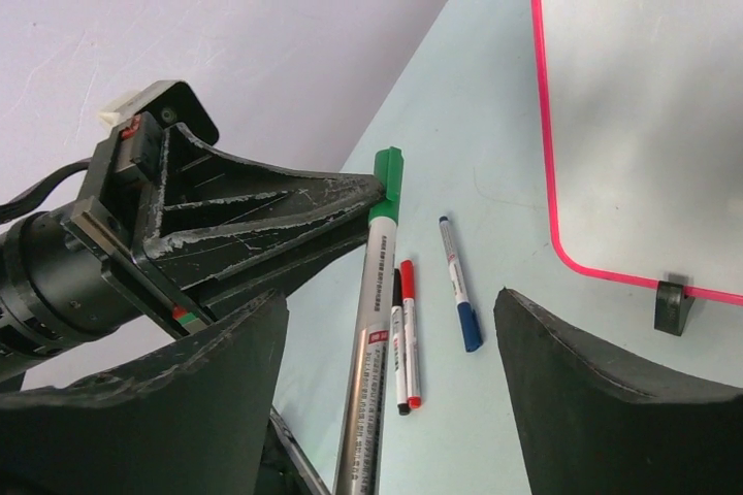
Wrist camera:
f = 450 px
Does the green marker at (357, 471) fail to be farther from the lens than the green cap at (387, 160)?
yes
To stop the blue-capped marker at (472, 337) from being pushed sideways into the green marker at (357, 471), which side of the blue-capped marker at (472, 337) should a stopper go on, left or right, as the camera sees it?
left
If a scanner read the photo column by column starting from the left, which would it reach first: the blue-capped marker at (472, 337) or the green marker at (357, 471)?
the green marker
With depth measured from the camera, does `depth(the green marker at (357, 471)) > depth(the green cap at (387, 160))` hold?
no
